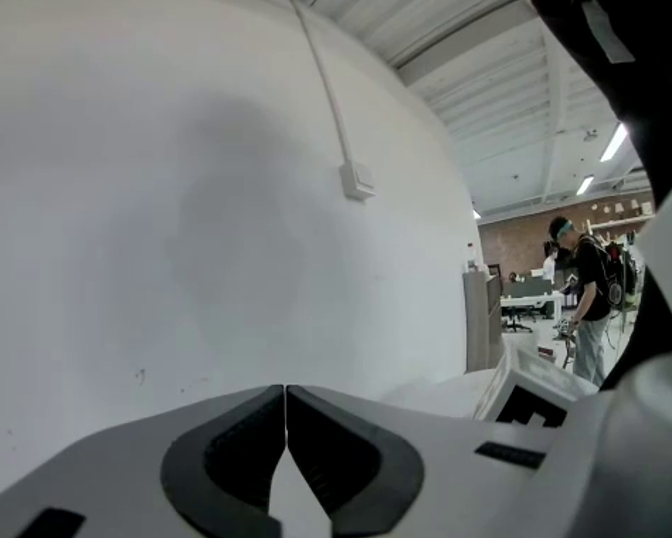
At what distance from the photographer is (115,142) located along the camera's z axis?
0.657ft

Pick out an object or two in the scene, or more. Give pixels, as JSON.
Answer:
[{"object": "person", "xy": [584, 290]}]

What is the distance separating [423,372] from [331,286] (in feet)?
1.867

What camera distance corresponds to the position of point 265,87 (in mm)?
426

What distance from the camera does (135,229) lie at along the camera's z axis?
0.222 meters

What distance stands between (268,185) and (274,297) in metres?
0.221

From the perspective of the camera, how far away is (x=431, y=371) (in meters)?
0.816

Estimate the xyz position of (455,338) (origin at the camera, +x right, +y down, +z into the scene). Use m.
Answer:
(0.633, 0.349, 1.058)

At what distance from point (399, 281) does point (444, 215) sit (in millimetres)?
706

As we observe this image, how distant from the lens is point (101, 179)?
0.186 meters

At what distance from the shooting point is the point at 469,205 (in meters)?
1.868

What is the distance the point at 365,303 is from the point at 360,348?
0.377 feet

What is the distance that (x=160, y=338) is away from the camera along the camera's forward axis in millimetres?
230

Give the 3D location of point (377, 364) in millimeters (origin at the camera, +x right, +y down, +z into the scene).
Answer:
(121, 258, 566)

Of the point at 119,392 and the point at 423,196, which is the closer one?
the point at 119,392

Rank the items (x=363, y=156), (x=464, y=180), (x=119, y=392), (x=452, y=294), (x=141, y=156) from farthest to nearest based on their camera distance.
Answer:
(x=464, y=180), (x=452, y=294), (x=363, y=156), (x=141, y=156), (x=119, y=392)

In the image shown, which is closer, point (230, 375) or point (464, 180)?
point (230, 375)

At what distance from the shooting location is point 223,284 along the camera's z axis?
309 millimetres
